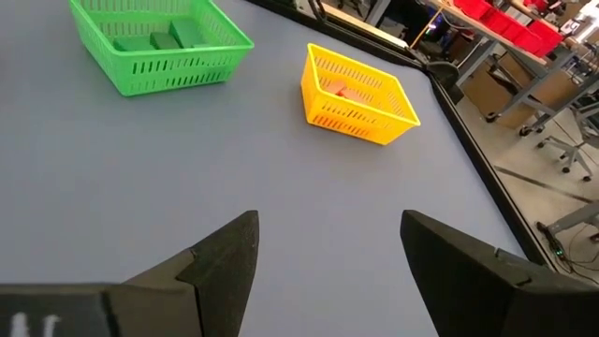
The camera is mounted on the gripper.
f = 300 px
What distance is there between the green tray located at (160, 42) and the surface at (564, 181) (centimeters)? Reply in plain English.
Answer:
Approximately 399.3 cm.
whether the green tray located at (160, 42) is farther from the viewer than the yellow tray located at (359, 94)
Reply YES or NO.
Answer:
NO.
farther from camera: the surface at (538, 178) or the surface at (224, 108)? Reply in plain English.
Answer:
The surface at (538, 178) is further away.
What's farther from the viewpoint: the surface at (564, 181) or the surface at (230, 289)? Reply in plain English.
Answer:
The surface at (564, 181) is deeper.
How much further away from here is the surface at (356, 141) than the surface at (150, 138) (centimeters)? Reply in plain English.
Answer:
Close to 13.3 cm.
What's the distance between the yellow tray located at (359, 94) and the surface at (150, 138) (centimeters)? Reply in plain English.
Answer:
Around 30.5 cm, point to point.
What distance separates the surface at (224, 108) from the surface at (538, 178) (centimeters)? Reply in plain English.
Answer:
Looks like 344.6 cm.
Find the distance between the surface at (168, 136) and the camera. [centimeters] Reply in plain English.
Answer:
Roughly 27.8 cm from the viewpoint.
